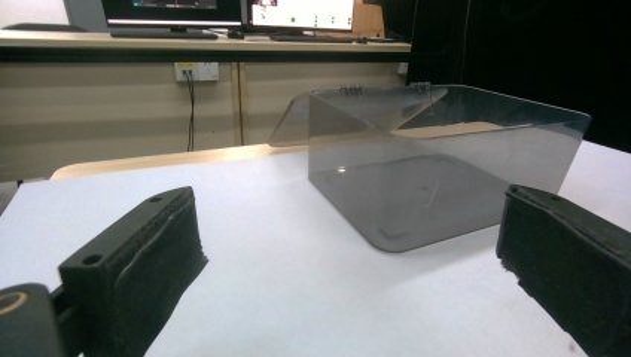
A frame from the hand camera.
> What's the depth to the point at column 249, row 274?
0.232 m.
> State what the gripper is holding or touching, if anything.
Nothing
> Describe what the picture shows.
An open gripper with two dark fingers faces a see-through grey plastic box with a hinged flap on a white table, with monitors on a desk in the background.
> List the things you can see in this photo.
A clear grey plastic box, a white tabletop, two dark gripper fingers, monitors on a desk, and a wall socket with a cable are in view.
